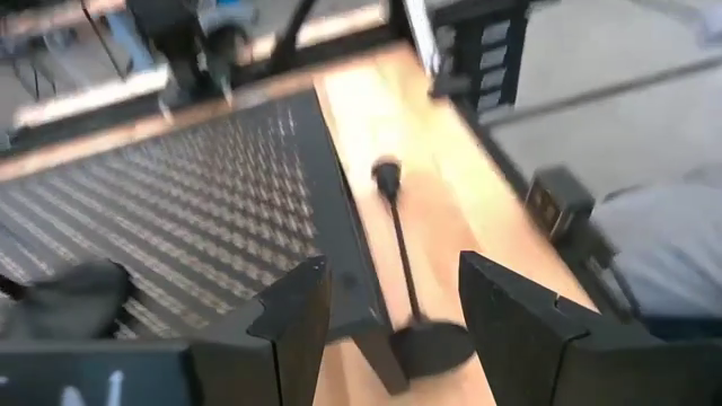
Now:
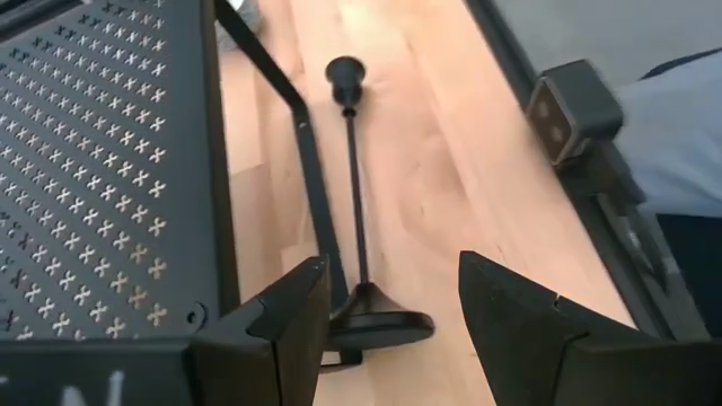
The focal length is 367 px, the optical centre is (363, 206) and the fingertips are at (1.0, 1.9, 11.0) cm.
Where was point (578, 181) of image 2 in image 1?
[569, 250]
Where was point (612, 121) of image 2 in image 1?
[587, 200]
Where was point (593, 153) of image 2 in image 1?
[578, 227]
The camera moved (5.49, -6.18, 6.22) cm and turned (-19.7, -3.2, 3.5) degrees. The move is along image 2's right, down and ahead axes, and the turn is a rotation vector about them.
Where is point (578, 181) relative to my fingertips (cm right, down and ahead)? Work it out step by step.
In image 1: (569, 250)
Lens distortion: small
Without the rotation = (569, 250) rotated by (19.7, 3.2, -3.5) degrees = (601, 107)
Disparity in y = 107 − 181 = -74 px
Pixels from centre = 107 − 206 = -99 px
Depth = (focal length × move down − pixels from centre × move ahead) ÷ disparity = (367 × (-6.18) − (-99) × 6.22) ÷ (-74) = (-2268.06 − (-615.78)) ÷ (-74) = -1652.28 ÷ (-74) = 22.3 cm
Right of the camera ≈ 13.2 cm
Down from the camera ≈ -1.6 cm
Offset = (right, down, depth) − fingertips = (13.2, -1.6, 22.3) − (1.0, 1.9, 11.0) = (12.2, -3.5, 11.3) cm
Between the fingers? no
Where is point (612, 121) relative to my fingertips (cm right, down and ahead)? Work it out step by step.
In image 1: (587, 200)
Lens distortion: small
Without the rotation = (587, 200) rotated by (19.7, 3.2, -3.5) degrees = (630, 48)
Disparity in y = 48 − 121 = -73 px
Pixels from centre = 48 − 206 = -158 px
Depth = (focal length × move down − pixels from centre × move ahead) ÷ disparity = (367 × (-6.18) − (-158) × 6.22) ÷ (-73) = (-2268.06 − (-982.76)) ÷ (-73) = -1285.3 ÷ (-73) = 17.6 cm
Right of the camera = (x − centre x) × depth ÷ focal length = (612 − 363) × 17.6 ÷ 367 = 11.9 cm
Down from the camera = (y − centre y) × depth ÷ focal length = (121 − 206) × 17.6 ÷ 367 = -4.1 cm
Offset = (right, down, depth) − fingertips = (11.9, -4.1, 17.6) − (1.0, 1.9, 11.0) = (10.9, -6.0, 6.6) cm
Between the fingers? no
